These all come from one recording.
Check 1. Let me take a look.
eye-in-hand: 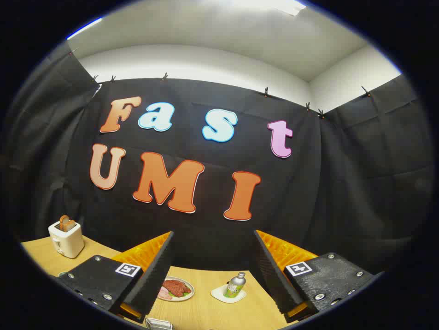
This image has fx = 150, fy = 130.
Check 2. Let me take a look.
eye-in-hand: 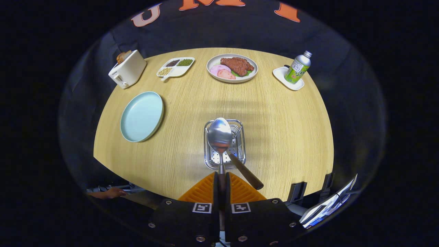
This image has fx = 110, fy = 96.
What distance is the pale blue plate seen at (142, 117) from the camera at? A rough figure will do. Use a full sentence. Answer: By my estimate, the pale blue plate seen at (142, 117) is 33 cm from the camera.
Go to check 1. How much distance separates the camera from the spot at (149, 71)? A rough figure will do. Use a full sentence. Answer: The spot at (149, 71) lies at roughly 99 cm from the camera.
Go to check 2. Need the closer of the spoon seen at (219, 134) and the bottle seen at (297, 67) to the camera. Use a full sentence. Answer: Comparing the spoon seen at (219, 134) and the bottle seen at (297, 67), the smaller distance from the camera belongs to the spoon.
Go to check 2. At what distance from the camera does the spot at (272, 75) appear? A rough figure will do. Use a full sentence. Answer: The estimated depth of the spot at (272, 75) from the camera is 39 cm.
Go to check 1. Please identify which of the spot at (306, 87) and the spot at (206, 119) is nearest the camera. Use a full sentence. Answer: Out of the spot at (306, 87) and the spot at (206, 119), closest to the camera is the spot at (206, 119).
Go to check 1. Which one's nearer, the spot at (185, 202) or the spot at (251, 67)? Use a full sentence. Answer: Comparing the spot at (185, 202) and the spot at (251, 67), the smaller distance from the camera belongs to the spot at (185, 202).
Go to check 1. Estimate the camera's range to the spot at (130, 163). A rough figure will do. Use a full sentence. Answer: The distance from the camera to the spot at (130, 163) is 74 cm.
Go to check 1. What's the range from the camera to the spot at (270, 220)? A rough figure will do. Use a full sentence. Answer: Seen from the camera, the spot at (270, 220) lies at a depth of 80 cm.
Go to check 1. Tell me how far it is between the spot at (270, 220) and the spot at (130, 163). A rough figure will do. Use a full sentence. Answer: The real-world distance between the spot at (270, 220) and the spot at (130, 163) is approximately 89 cm.
